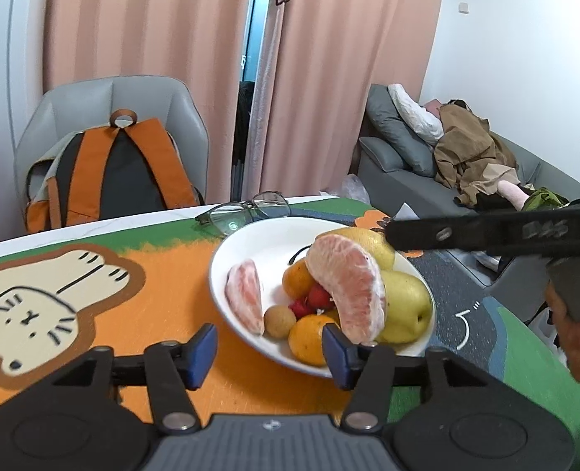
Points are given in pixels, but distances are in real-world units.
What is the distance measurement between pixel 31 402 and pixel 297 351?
0.581 feet

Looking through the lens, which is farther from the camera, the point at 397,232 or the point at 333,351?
the point at 397,232

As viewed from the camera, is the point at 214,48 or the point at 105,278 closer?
the point at 105,278

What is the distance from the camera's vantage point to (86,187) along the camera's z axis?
1.592ft

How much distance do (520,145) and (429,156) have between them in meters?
0.780

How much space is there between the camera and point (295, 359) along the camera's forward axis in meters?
0.210

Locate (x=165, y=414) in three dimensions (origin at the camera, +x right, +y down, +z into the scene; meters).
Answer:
(-0.027, 0.039, 0.057)

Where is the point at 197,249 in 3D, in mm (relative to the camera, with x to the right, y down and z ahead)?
(-100, 15, 330)

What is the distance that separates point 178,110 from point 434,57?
238.5 centimetres

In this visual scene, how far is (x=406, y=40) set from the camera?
179.5 centimetres

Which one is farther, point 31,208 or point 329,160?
point 329,160

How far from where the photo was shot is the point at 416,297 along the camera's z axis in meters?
0.221

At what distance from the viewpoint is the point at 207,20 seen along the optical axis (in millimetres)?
1107

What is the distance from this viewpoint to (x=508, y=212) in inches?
4.28

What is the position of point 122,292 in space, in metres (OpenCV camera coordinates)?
(-0.154, 0.051, 0.254)

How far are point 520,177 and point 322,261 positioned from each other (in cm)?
207.8

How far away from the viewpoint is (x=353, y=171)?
7.017 feet

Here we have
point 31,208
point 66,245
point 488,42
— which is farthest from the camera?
point 488,42

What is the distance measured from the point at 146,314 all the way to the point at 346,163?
1.975m

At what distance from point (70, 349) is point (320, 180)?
6.245 ft

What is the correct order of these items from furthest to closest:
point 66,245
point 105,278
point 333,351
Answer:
1. point 66,245
2. point 105,278
3. point 333,351

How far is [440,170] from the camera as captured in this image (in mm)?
1807

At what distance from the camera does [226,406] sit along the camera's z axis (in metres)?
0.185
